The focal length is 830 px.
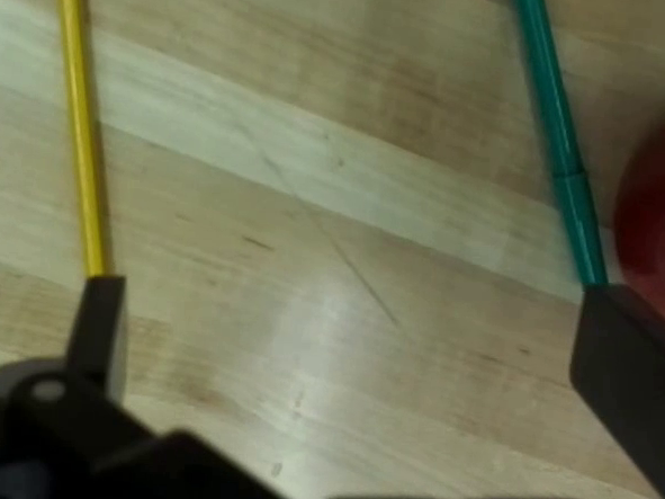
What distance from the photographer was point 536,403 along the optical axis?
291 mm

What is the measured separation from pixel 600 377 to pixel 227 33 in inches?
5.99

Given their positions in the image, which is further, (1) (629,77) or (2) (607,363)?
(1) (629,77)

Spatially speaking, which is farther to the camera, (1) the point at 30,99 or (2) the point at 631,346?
(1) the point at 30,99

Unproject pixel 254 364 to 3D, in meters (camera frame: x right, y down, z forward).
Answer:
(-0.026, 0.038, 0.271)

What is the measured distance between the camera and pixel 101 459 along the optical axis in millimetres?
94

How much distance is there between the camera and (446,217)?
0.276 metres

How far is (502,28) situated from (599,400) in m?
0.146

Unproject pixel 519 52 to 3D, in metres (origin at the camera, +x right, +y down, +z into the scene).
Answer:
(0.058, -0.063, 0.273)

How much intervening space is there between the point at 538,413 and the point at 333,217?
0.096 meters

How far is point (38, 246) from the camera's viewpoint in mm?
252

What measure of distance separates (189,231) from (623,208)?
13.8 centimetres

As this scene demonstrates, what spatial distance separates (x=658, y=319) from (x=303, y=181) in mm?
135

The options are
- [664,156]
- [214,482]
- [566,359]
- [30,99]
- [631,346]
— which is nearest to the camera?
[214,482]

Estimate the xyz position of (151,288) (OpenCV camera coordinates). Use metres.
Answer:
(-0.058, 0.013, 0.260)

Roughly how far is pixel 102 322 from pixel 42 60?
0.467 ft

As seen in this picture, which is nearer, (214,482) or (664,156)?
(214,482)

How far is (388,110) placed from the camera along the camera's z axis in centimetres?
26.7

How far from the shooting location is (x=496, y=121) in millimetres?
274

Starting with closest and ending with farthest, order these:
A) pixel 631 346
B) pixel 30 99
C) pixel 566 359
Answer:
pixel 631 346
pixel 30 99
pixel 566 359

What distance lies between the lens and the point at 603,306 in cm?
16.1

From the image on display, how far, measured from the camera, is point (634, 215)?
0.892 feet

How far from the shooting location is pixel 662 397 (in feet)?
0.467
